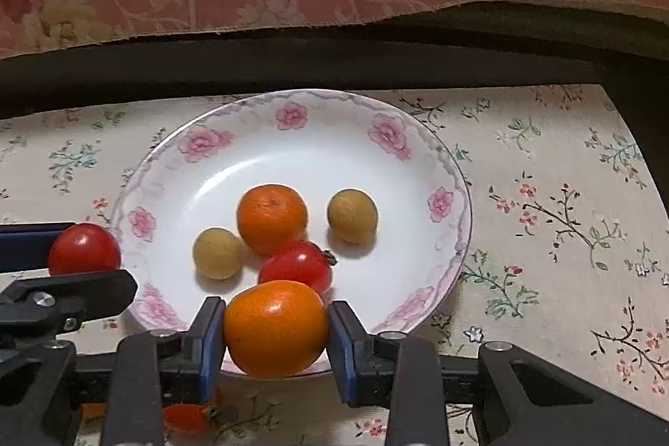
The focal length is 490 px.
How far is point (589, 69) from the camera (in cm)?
29.1
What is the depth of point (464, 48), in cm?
30.2
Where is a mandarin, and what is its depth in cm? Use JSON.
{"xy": [275, 328], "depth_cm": 13.4}
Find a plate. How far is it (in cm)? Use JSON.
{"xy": [456, 202], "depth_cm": 22.7}
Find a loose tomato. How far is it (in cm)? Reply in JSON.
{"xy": [190, 415], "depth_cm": 18.8}
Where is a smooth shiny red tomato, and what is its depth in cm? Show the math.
Location: (295, 264)
Endpoints: (268, 259), (331, 271)
Apparent span = √((331 − 268)² + (271 − 259)²) = 64 px
Actual span ≈ 3.0 cm
Depth = focal length × actual span ÷ apparent span = 490 × 3.0 ÷ 64 = 23.0 cm
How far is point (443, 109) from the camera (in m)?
0.316
